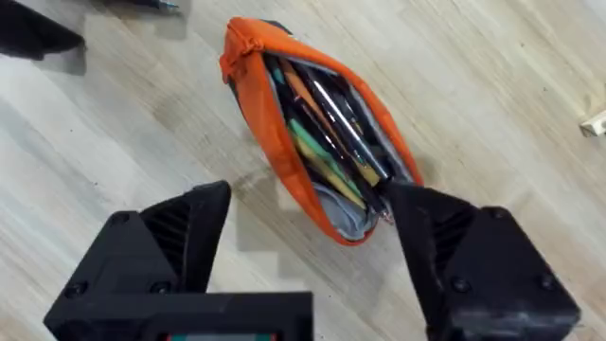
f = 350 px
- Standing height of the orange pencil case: 9.7 centimeters
